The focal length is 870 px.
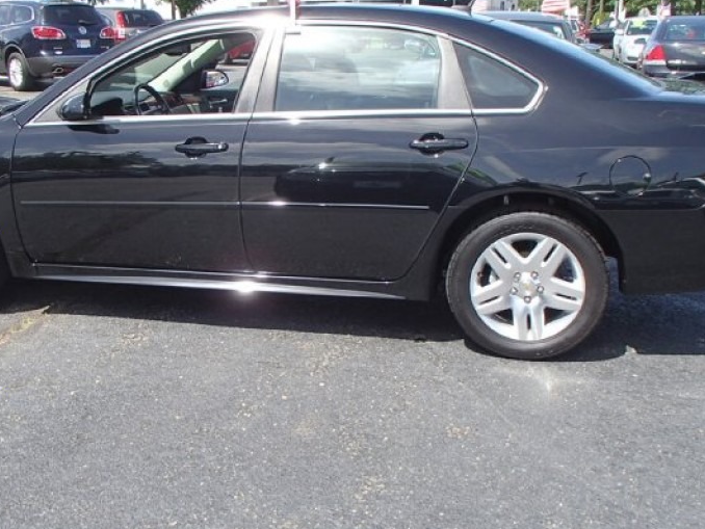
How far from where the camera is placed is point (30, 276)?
4450 millimetres

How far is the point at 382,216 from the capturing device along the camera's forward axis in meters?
3.93

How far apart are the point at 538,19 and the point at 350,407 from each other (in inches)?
455

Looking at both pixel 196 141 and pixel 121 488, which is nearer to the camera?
pixel 121 488

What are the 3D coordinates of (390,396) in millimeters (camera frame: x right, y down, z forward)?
(156, 549, 3632)

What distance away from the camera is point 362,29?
4.07m

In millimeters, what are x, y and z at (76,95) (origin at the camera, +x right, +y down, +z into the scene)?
(-1362, -837, 4237)

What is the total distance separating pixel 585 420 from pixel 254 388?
1.35 m

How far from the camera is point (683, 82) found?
14.9 feet

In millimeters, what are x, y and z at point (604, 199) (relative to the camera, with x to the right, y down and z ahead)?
(1074, -280, 3775)

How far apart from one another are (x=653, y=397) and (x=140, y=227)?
8.03 feet

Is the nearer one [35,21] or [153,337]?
[153,337]

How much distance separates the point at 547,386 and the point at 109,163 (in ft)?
7.45

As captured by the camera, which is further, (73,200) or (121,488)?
(73,200)

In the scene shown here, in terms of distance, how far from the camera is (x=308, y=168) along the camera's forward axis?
3941mm

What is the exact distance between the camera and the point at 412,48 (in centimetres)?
402

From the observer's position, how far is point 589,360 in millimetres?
4061

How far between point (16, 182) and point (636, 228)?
2931 millimetres

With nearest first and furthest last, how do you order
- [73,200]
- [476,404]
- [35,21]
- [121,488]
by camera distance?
[121,488]
[476,404]
[73,200]
[35,21]

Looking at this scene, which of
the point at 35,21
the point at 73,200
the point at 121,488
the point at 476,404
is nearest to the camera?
the point at 121,488

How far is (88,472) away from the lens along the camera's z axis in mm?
3005

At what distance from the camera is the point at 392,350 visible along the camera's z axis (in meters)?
4.13

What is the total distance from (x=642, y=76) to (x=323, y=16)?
5.15 feet
